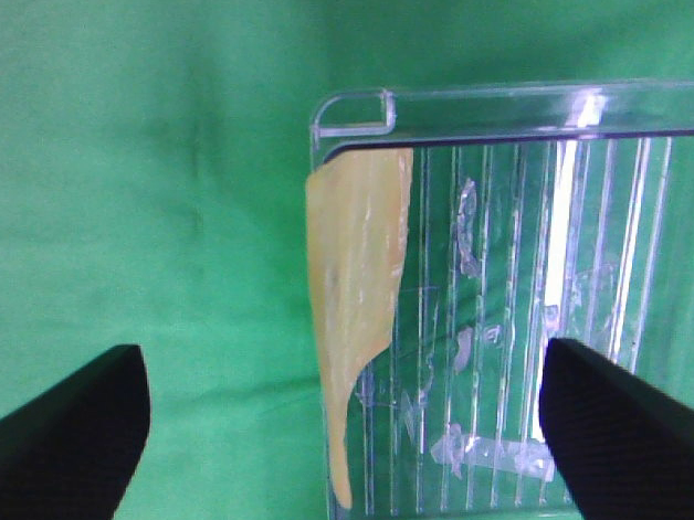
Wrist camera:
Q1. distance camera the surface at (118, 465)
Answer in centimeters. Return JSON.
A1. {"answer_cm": 10.8}

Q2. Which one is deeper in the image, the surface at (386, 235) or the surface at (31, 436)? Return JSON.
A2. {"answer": "surface at (386, 235)"}

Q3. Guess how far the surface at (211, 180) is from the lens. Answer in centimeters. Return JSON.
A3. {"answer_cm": 18.8}

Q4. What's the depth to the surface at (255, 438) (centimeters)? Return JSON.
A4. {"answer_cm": 22.9}

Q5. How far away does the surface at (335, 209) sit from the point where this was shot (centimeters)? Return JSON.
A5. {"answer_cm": 14.6}

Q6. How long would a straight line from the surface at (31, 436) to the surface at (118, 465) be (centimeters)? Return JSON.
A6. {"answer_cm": 3.0}

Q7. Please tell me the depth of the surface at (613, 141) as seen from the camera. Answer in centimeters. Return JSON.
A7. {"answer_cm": 19.2}

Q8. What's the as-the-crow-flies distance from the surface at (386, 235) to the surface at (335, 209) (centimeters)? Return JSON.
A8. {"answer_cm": 4.6}

